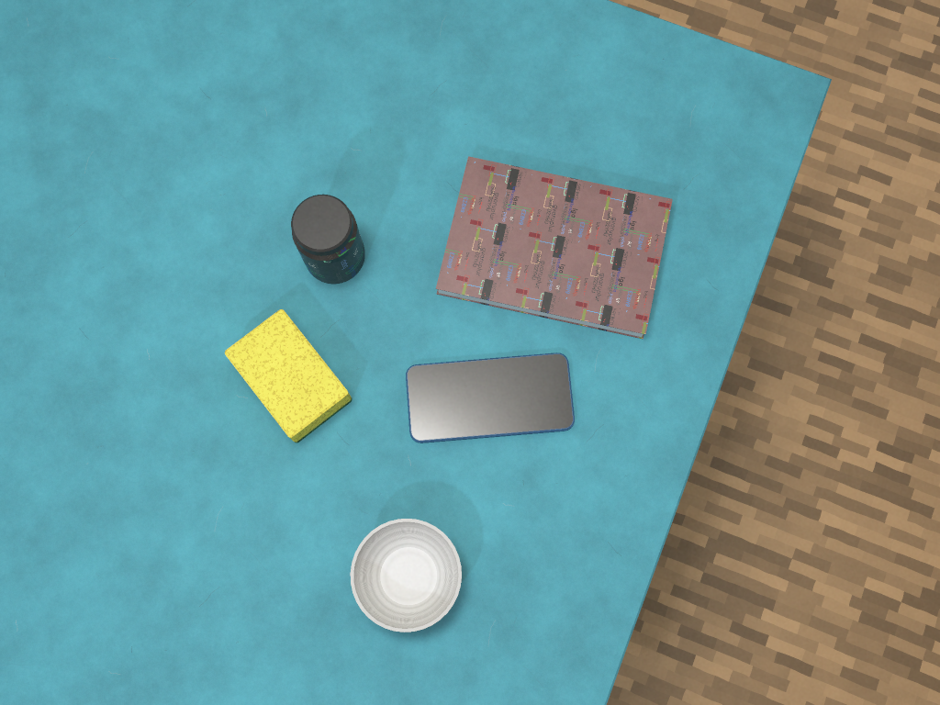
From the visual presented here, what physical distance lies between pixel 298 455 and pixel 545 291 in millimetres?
288

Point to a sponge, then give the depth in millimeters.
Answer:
(288, 375), 1030 millimeters

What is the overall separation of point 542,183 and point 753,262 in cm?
22.6

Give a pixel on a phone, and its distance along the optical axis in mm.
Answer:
[489,397], 1053 mm

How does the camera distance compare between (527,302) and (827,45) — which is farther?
(827,45)

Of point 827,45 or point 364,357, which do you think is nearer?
point 364,357

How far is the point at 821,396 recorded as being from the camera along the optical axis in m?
1.884

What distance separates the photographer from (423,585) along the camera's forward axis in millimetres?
1017

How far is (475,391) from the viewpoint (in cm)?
105.5

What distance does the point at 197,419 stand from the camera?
1060 millimetres

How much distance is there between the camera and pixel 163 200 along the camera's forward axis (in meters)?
1.113

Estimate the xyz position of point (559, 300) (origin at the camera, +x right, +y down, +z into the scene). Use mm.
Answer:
(88, -51, 1064)

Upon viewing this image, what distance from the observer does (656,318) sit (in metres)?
1.079

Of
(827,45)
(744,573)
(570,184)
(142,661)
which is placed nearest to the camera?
(142,661)

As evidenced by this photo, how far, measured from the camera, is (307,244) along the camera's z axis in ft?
3.264

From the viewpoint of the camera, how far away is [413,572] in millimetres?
1020

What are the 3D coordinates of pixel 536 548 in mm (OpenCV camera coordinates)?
(63, 185, 1028)

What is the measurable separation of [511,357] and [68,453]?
17.32 inches

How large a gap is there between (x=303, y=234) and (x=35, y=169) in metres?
0.331
